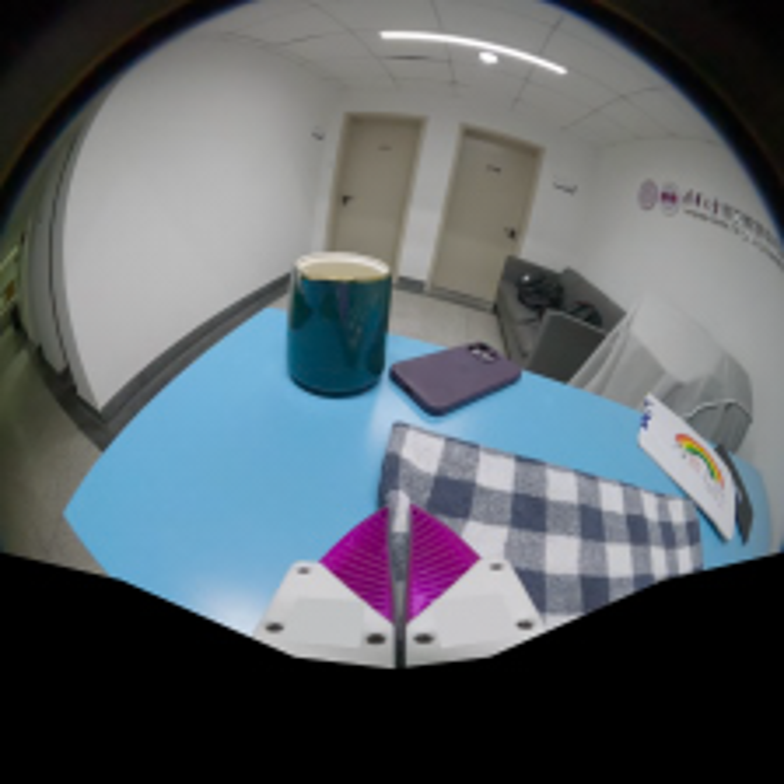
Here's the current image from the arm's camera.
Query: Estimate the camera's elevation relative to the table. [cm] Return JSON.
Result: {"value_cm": 19.0}
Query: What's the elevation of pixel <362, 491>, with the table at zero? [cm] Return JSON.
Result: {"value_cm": 0.0}
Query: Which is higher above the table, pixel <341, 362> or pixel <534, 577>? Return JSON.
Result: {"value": "pixel <341, 362>"}
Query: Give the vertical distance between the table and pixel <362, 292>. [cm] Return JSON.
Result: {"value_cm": 10.4}
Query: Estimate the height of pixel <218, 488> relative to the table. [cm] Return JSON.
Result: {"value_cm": 0.0}
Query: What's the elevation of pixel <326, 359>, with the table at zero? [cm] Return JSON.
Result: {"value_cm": 4.2}
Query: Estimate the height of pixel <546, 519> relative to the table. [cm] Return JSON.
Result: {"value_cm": 1.5}
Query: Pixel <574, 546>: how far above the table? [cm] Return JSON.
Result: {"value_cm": 1.5}
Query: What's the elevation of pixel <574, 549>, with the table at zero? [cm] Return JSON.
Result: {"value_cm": 1.5}
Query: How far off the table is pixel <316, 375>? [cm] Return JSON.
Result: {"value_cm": 2.5}
